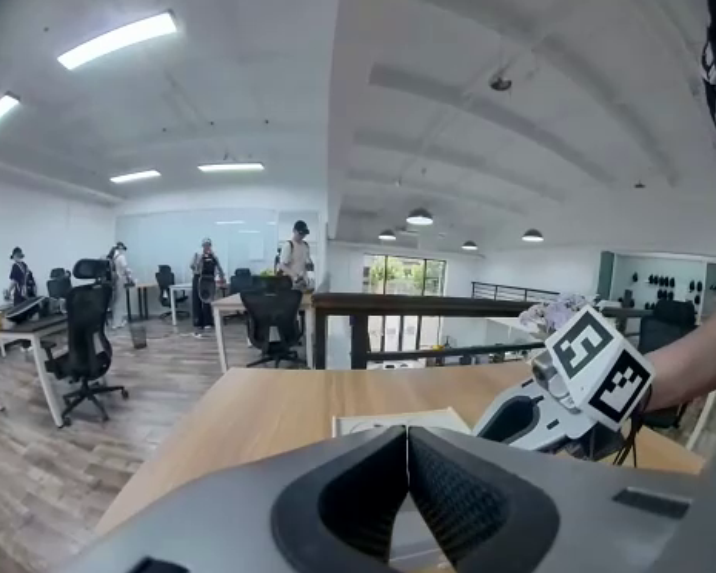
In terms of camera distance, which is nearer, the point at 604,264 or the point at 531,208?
the point at 604,264

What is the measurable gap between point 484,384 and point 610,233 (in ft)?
20.646

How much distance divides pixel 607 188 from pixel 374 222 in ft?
20.326

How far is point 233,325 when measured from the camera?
169.51 inches

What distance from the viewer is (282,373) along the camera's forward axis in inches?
30.12

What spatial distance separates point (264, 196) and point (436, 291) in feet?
17.169

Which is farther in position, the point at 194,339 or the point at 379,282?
the point at 379,282

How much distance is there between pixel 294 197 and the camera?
5.043 metres

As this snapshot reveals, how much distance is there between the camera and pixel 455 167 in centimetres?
445.4

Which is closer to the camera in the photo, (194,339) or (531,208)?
(194,339)

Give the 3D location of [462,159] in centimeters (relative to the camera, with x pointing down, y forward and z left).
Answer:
(-265.8, 418.9, -200.5)

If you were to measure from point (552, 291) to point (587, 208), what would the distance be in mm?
2417

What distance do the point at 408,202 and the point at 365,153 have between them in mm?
2178

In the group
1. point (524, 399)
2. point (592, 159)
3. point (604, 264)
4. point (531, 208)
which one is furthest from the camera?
point (531, 208)

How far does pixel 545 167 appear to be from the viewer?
3.647 m

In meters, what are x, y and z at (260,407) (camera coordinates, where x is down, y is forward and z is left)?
(0.305, 0.557, 0.264)

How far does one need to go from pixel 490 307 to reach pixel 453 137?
3.979 meters

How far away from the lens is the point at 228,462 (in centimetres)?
35.6

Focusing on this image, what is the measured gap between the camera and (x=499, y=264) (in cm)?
682.8

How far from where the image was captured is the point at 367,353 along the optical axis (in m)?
0.883

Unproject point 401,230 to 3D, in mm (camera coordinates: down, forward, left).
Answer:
(-1648, 6648, -1206)

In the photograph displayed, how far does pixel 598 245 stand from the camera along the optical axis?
3.812 meters

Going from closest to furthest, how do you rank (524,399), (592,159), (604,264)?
(524,399) → (592,159) → (604,264)
